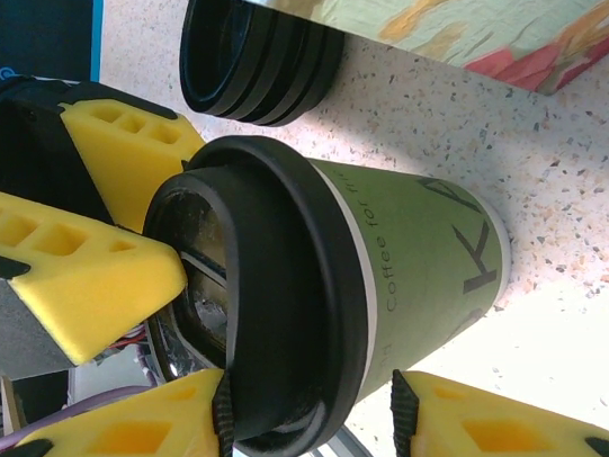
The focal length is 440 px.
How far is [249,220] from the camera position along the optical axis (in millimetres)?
93

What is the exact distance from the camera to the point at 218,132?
0.336 m

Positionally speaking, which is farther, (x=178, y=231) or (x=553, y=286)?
(x=553, y=286)

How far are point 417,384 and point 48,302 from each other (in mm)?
86

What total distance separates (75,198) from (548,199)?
0.180m

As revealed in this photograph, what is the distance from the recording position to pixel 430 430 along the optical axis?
0.069m

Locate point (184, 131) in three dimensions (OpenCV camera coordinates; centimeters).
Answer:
(-4.3, -3.5, 15.9)

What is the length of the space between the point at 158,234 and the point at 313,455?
0.217 metres

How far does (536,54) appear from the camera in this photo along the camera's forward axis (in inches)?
4.93

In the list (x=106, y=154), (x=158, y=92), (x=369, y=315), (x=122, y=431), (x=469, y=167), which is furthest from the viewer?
(x=158, y=92)

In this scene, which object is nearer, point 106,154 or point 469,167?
point 106,154

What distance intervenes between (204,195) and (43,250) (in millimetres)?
46

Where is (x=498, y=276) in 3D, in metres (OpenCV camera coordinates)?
(0.070, 0.017, 0.157)

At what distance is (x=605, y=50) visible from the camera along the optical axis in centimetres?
13.8

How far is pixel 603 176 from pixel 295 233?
11.6 centimetres

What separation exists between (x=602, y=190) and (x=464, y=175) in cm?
5.2

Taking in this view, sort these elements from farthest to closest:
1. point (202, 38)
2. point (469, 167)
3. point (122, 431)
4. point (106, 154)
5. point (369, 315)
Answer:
point (202, 38) > point (469, 167) > point (106, 154) > point (369, 315) > point (122, 431)

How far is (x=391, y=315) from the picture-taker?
0.332 feet

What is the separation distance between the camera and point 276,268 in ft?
0.296

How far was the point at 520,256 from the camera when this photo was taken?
169 millimetres

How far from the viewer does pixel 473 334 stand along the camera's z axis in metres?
0.188

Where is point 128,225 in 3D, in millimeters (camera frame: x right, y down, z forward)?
(-70, -1, 176)
